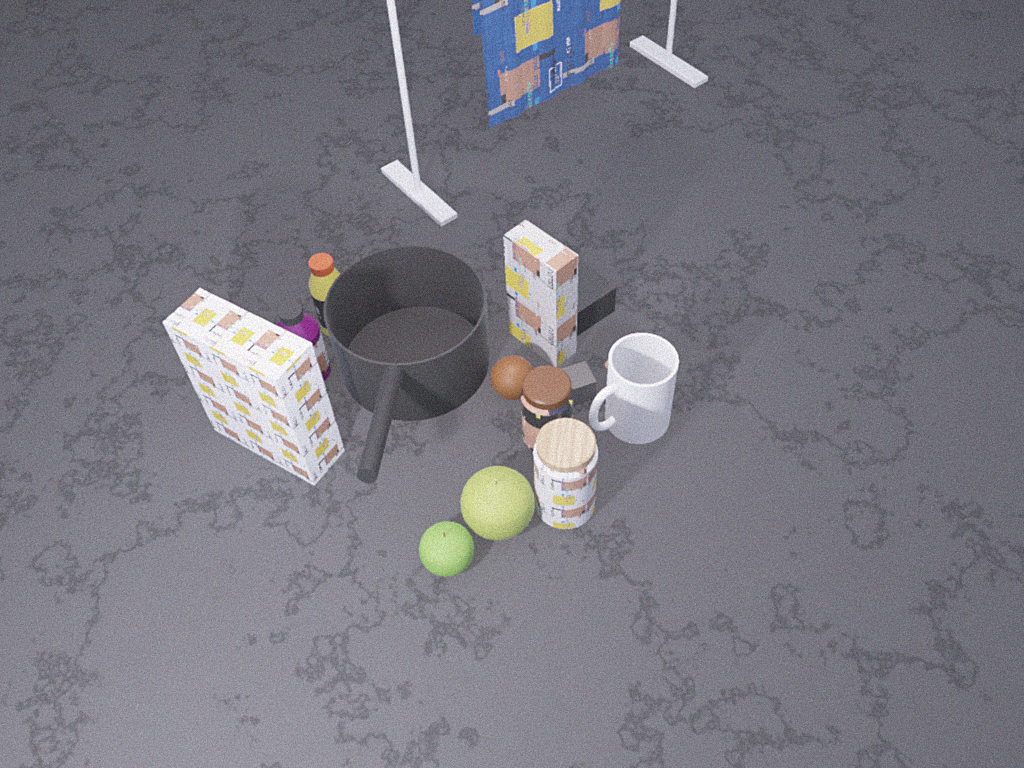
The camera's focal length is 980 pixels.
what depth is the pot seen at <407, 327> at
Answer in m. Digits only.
1.32
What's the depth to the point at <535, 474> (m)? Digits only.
1.07
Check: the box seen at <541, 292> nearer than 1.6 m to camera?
yes
